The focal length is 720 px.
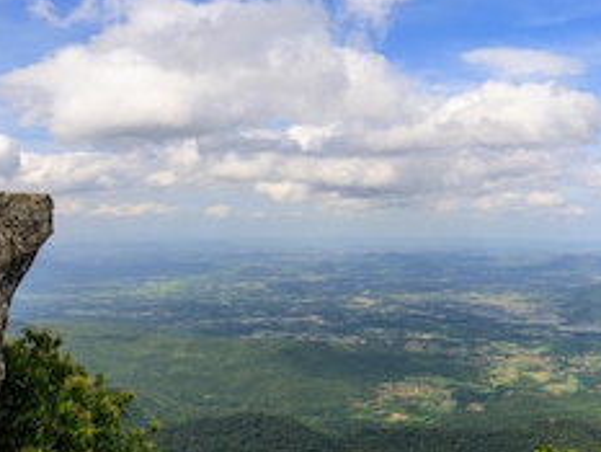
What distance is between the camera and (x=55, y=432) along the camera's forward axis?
1094 cm

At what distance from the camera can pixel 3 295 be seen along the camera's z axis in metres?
9.69

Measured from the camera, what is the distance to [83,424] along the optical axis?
1114 centimetres

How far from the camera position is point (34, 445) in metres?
10.6
